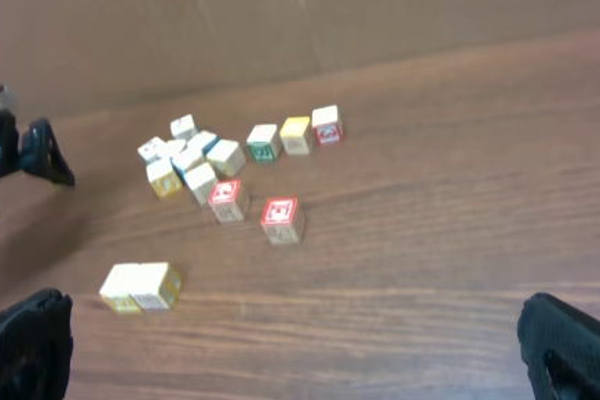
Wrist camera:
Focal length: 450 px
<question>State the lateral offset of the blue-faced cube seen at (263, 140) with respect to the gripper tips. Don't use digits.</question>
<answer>Five centimetres left</answer>
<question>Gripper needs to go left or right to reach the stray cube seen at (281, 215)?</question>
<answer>Left</answer>
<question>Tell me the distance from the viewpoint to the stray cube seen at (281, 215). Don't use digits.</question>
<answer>Forty-one centimetres</answer>
